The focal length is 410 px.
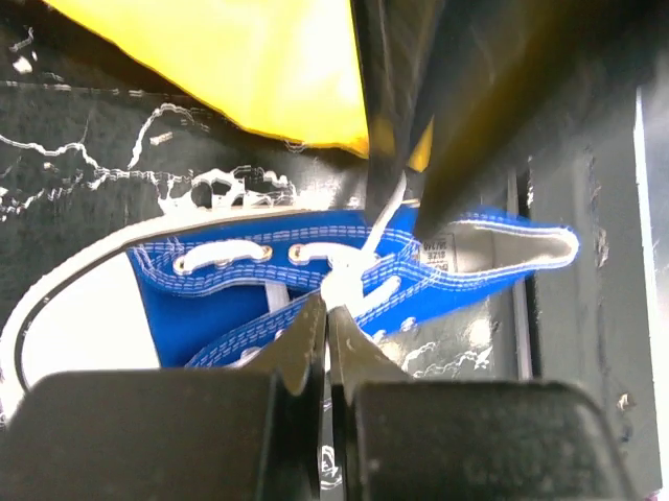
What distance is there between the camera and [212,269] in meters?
0.168

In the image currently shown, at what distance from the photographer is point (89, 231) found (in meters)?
0.193

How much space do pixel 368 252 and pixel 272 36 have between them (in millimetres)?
122

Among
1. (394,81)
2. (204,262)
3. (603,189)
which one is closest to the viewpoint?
(394,81)

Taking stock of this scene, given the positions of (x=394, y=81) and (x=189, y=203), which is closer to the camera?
(x=394, y=81)

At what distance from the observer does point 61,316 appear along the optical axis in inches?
6.10

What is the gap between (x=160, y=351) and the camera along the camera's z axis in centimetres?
16.2

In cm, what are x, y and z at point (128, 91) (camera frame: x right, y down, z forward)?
(-10.3, -8.1, 20.1)

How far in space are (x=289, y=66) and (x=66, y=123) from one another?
11.0cm

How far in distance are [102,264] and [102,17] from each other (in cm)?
10.2

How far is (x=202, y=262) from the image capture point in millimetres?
167

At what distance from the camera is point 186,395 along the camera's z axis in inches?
1.31

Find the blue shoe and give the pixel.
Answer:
(210, 303)

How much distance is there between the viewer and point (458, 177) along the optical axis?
12.0cm

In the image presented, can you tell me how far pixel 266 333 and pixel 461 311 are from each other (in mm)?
151

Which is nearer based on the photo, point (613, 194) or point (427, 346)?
point (427, 346)

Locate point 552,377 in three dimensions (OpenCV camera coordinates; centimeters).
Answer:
(15.9, 9.0, 29.6)

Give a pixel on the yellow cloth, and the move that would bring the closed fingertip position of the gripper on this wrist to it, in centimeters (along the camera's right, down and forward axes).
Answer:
(241, 63), offset (-4.4, -11.3, 5.0)

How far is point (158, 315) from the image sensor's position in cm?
16.3
